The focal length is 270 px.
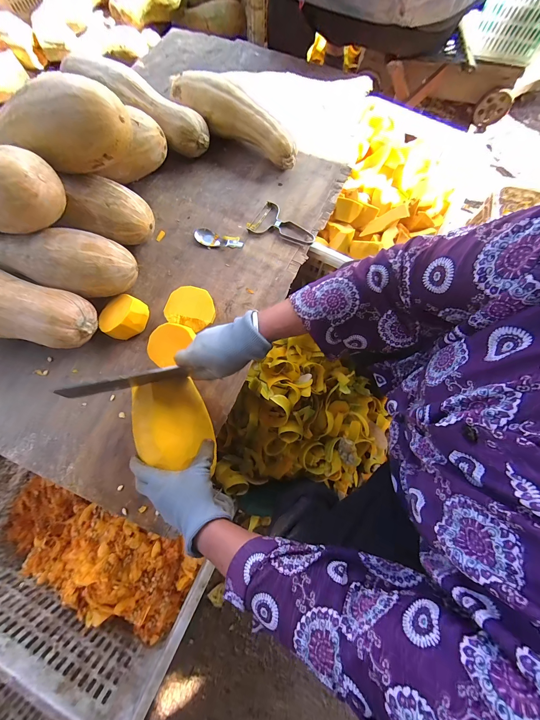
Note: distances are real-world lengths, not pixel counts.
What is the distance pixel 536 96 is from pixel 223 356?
177.7 centimetres

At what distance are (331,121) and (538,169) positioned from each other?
945mm

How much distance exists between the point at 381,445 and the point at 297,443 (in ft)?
0.77

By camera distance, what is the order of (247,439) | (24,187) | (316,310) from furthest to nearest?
(247,439) > (24,187) > (316,310)

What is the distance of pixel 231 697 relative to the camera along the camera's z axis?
65.4 cm

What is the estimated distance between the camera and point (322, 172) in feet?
2.14

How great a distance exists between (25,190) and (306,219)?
512 millimetres

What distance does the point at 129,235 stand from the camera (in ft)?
1.81

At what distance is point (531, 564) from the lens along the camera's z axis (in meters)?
0.16

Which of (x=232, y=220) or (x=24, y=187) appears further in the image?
(x=232, y=220)

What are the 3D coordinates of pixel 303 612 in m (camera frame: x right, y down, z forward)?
(0.033, 0.247, 0.260)

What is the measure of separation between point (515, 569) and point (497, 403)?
106mm

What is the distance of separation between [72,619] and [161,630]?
184mm

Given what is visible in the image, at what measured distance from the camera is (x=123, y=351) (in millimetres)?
540

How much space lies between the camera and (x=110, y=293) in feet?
1.75

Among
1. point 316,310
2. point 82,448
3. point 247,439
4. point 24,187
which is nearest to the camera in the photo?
point 316,310

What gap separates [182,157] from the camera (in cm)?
65.7

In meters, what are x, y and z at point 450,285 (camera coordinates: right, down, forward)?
(0.167, -0.069, 0.246)

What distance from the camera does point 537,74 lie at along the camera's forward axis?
3.406ft

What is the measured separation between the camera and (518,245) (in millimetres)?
198

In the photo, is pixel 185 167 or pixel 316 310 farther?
pixel 185 167

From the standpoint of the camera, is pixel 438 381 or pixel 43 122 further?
pixel 43 122

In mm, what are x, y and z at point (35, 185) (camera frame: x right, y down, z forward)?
(-368, -275, 418)
